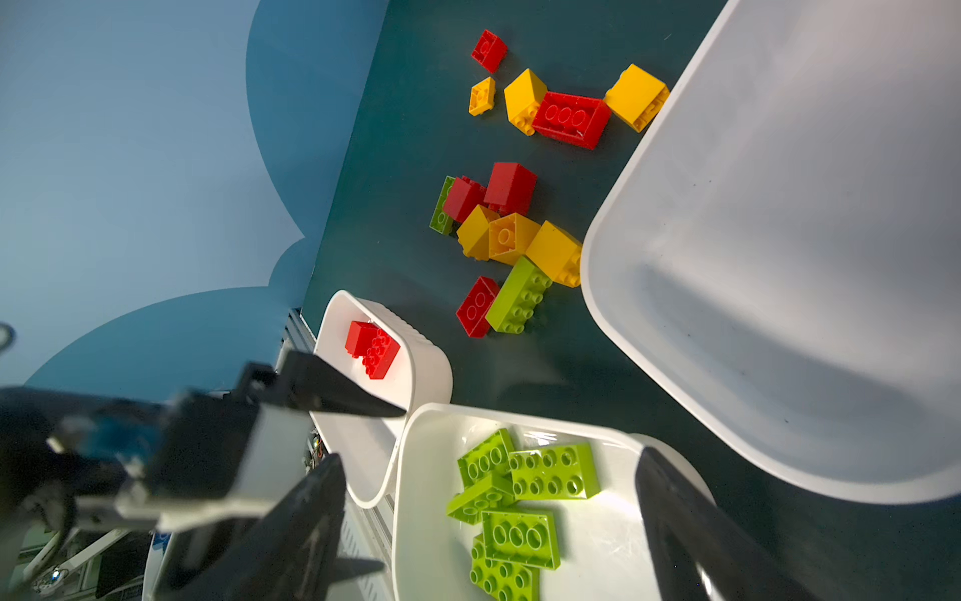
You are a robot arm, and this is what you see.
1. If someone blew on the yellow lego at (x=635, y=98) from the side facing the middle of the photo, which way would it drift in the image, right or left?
Right
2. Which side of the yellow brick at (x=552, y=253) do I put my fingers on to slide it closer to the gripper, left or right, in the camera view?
Right
